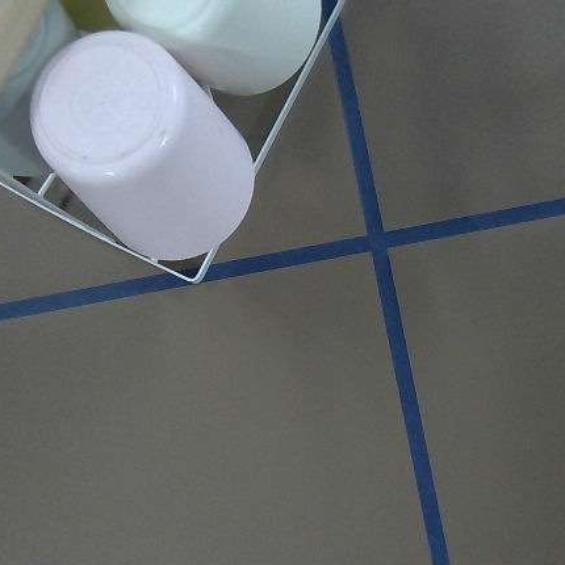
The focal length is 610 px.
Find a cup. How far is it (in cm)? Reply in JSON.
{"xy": [142, 145], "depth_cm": 20.8}
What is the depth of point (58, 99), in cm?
21.1
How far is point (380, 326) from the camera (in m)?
0.37
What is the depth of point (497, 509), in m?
0.36
